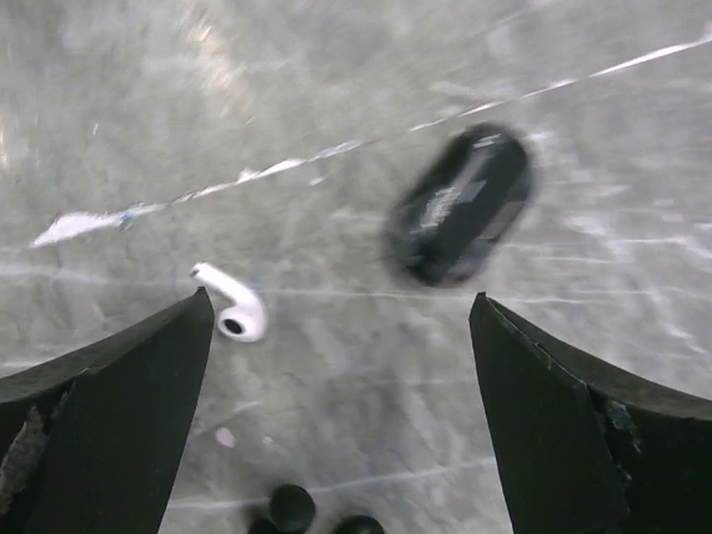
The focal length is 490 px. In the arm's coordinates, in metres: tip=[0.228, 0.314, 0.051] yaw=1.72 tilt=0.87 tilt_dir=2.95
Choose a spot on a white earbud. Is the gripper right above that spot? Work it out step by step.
White earbud: at (247, 313)
Spot straight below the gripper: (310, 293)
Gap right in the picture ≈ -0.023 m
Gap up in the picture ≈ -0.006 m
Picture right, in the arm's axes = (cos(yaw), sin(yaw)) = (cos(1.72), sin(1.72)) = (-0.149, 0.989)
Picture up, in the arm's axes = (-sin(yaw), cos(yaw)) = (-0.989, -0.149)
Move = gap right · picture right + gap up · picture up = -0.023 · (-0.149, 0.989) + (-0.006) · (-0.989, -0.149) = (0.009, -0.022) m
Target = tip + move = (0.228, 0.314) + (0.009, -0.022) = (0.237, 0.292) m
Distance to move = √(0.009² + (-0.022)²) = 0.024 m
Lined up (within 0.02 m)? 0.024 ≥ 0.02, so no
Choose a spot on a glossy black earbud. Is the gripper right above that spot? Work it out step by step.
Glossy black earbud: at (460, 205)
Spot straight below the gripper: (310, 293)
Gap right in the picture ≈ 0.047 m
Gap up in the picture ≈ 0.032 m
Picture right, in the arm's axes = (cos(yaw), sin(yaw)) = (cos(1.72), sin(1.72)) = (-0.149, 0.989)
Picture up, in the arm's axes = (-sin(yaw), cos(yaw)) = (-0.989, -0.149)
Move = gap right · picture right + gap up · picture up = 0.047 · (-0.149, 0.989) + 0.032 · (-0.989, -0.149) = (-0.039, 0.042) m
Target = tip + move = (0.228, 0.314) + (-0.039, 0.042) = (0.189, 0.356) m
Distance to move = √((-0.039)² + 0.042²) = 0.057 m
Lined up (within 0.02 m)? 0.057 ≥ 0.02, so no
